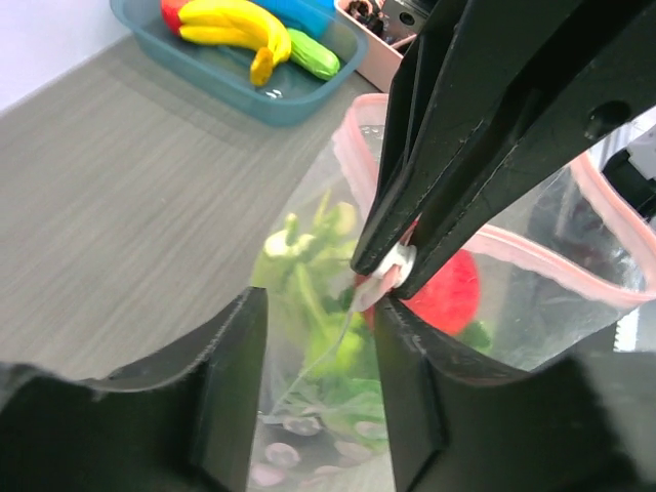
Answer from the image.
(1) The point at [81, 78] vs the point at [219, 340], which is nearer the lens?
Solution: That's the point at [219, 340].
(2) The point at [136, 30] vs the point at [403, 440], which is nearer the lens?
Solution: That's the point at [403, 440].
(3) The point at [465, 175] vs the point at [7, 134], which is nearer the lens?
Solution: That's the point at [465, 175].
